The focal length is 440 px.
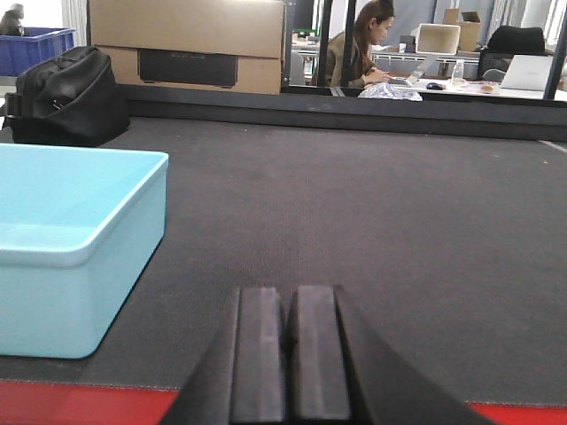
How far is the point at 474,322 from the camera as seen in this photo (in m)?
0.42

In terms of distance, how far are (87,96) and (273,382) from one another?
90.2 centimetres

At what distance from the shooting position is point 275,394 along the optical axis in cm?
7.7

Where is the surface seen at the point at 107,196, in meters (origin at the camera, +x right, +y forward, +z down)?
(-0.212, 0.533, -0.003)

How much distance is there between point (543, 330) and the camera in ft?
1.35

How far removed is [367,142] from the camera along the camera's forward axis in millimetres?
1041

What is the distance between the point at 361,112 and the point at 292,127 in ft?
0.61

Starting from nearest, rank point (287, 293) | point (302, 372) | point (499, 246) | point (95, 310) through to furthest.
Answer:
point (302, 372)
point (95, 310)
point (287, 293)
point (499, 246)

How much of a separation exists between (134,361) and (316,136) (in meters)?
0.80

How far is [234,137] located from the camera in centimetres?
101.2

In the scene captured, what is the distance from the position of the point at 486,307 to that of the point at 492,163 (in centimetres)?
57.6

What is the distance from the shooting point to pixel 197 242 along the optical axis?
1.758 ft

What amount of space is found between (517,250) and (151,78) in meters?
0.93

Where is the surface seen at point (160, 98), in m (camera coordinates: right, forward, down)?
(-0.316, 1.131, -0.256)

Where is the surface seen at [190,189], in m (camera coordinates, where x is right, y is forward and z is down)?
(-0.148, 0.698, -0.014)

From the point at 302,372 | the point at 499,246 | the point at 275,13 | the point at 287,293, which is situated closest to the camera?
the point at 302,372

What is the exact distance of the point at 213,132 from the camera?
3.432 ft

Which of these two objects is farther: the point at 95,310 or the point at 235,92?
the point at 235,92

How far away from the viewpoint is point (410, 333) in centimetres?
39.9

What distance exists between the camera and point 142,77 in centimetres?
112.6

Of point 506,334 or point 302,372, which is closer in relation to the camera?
point 302,372

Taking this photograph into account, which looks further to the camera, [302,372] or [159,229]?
[159,229]

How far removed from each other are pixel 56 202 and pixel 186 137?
1.586 feet
